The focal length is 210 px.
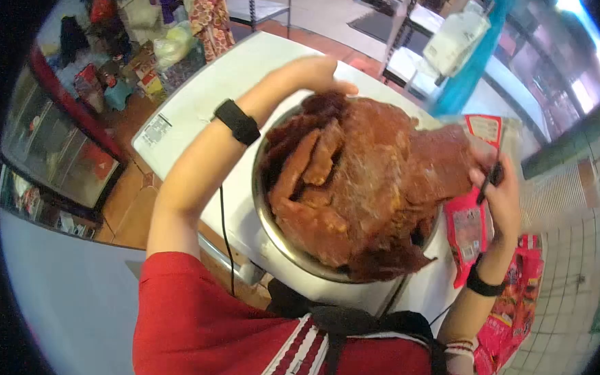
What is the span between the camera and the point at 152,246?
181mm

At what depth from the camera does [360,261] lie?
300 mm

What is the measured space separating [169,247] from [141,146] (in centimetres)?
51.9

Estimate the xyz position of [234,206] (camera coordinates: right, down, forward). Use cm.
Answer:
(-14.6, 4.2, 44.8)

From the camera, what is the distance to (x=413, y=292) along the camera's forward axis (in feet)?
1.338

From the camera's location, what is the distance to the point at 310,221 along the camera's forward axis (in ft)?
0.880

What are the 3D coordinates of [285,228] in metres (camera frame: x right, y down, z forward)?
(-0.023, 0.062, 0.315)

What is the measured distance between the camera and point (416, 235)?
30.8cm

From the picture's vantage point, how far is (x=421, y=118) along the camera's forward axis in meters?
0.606

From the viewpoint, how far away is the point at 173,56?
3.812 ft

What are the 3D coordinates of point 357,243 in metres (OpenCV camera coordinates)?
(0.077, 0.077, 0.272)

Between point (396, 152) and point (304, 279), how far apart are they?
0.319 meters

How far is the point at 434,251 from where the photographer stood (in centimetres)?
44.7

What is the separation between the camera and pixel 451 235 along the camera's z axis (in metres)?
0.435
